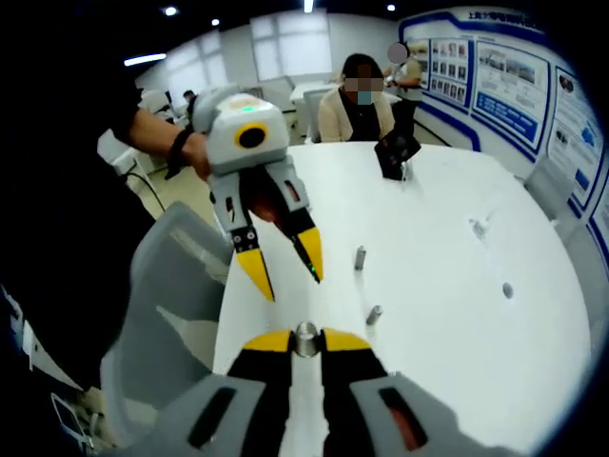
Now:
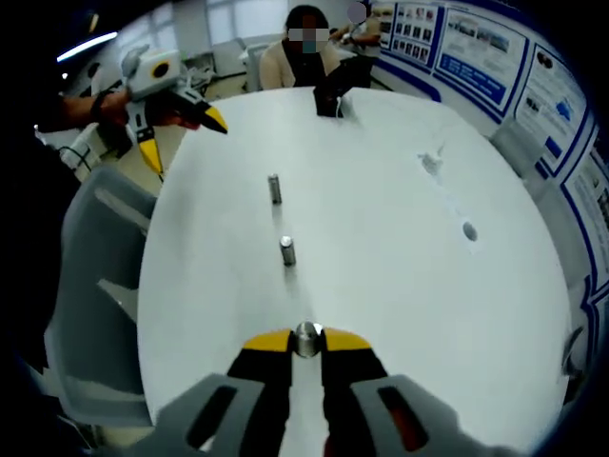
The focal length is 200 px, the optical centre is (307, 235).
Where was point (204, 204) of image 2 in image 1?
[288, 262]
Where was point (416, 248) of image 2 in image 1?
[465, 310]
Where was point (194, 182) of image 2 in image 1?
[275, 237]
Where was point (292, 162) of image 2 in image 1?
[367, 229]
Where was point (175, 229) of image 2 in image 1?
hidden
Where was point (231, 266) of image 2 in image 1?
[318, 323]
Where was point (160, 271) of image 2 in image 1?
[243, 319]
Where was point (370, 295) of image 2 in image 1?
[429, 350]
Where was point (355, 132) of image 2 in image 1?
[416, 198]
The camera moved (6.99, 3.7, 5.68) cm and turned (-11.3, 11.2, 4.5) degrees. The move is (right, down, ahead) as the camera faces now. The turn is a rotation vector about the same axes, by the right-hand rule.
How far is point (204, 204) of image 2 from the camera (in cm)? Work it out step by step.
Match in image 1: (288, 262)
Lens distortion: too large to triangulate
Depth ≈ 31.0 cm
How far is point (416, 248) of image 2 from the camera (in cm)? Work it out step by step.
Match in image 1: (465, 310)
Lens distortion: too large to triangulate
Depth ≈ 27.4 cm
